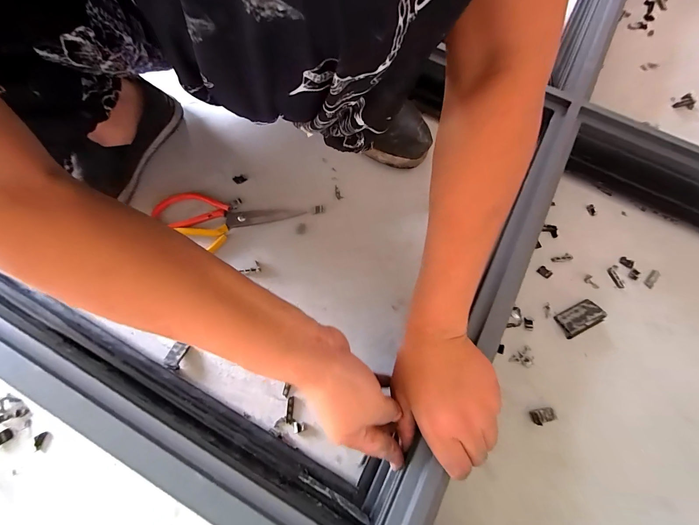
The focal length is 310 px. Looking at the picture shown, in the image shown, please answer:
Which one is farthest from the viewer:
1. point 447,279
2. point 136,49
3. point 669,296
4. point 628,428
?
point 669,296

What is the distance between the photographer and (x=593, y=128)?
1.313 feet

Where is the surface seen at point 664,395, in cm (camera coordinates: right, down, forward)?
(37.3, 15.8, 36.2)

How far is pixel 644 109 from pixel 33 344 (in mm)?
942

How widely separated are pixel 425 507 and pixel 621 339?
1.086 ft

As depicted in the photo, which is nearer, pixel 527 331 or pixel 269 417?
pixel 269 417

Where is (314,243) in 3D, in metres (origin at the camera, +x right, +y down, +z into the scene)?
(-0.048, -0.026, 0.415)

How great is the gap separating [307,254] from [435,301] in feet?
0.657

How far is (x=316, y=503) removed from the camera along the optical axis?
293 millimetres

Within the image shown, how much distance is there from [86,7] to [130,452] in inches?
14.64

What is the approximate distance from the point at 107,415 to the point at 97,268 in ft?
0.554

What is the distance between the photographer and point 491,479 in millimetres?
336

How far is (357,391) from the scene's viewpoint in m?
0.230

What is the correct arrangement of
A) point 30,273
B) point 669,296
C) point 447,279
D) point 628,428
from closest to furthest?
point 30,273, point 447,279, point 628,428, point 669,296

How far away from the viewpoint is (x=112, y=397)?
287mm

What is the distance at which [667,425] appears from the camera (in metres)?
0.356

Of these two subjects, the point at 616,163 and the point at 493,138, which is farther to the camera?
the point at 616,163

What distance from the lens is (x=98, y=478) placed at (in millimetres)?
334

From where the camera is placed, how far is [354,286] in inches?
15.82

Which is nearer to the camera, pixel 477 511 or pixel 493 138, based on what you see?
pixel 493 138

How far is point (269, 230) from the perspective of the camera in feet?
1.347

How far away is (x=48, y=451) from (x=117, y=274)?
0.301 m

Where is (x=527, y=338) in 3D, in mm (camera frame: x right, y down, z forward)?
(223, 94, 383)
